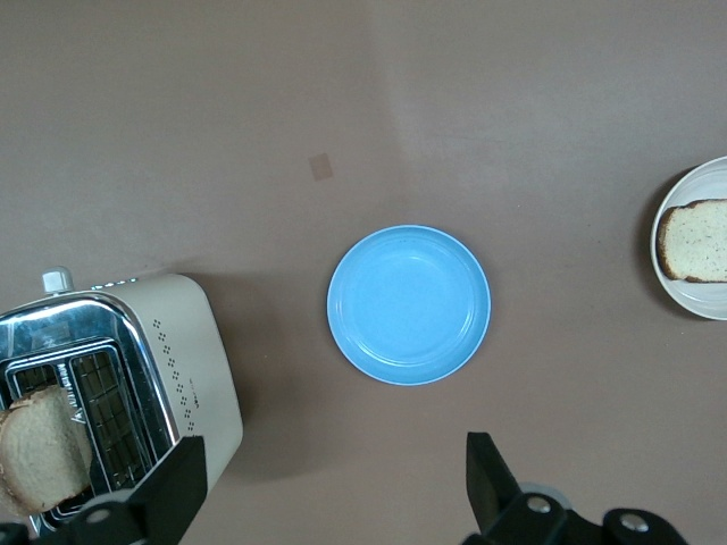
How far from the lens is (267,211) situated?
54.7 cm

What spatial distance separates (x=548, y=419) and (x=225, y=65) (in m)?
0.604

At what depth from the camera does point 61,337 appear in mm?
381

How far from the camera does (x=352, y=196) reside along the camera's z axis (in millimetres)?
544

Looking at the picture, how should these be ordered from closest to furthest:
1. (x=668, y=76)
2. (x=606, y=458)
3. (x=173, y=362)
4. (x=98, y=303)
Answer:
(x=98, y=303), (x=173, y=362), (x=668, y=76), (x=606, y=458)

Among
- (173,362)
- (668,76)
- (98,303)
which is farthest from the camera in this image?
(668,76)

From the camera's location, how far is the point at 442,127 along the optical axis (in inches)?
21.02

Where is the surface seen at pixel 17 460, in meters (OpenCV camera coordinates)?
(-0.286, 0.150, 0.358)

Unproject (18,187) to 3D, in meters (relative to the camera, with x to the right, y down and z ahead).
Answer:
(-0.436, -0.112, 0.547)

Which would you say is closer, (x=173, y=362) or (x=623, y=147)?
(x=173, y=362)

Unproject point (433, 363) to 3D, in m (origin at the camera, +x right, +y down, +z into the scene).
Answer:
(0.083, 0.109, 0.552)

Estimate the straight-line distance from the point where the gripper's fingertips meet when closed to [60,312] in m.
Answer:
0.335

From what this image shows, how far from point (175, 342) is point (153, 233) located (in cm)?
18.5

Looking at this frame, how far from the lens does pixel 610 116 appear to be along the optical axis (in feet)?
1.741

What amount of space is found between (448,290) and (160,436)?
1.140 feet

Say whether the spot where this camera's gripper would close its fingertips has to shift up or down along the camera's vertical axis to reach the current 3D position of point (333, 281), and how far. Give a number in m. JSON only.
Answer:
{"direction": "up", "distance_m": 0.058}

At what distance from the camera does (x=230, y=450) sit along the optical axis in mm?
510

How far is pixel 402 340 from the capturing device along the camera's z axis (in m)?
0.555

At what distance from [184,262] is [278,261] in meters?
0.120

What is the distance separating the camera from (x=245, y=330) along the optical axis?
1.849 feet

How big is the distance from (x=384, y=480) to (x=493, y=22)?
593 mm

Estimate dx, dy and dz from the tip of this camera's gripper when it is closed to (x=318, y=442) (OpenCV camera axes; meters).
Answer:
(-0.054, 0.156, 0.416)

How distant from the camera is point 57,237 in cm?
55.3

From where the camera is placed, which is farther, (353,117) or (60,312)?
(353,117)

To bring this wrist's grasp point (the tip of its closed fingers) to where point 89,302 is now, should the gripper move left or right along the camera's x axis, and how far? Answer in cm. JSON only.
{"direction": "left", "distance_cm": 23.0}

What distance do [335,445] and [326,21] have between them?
0.532m
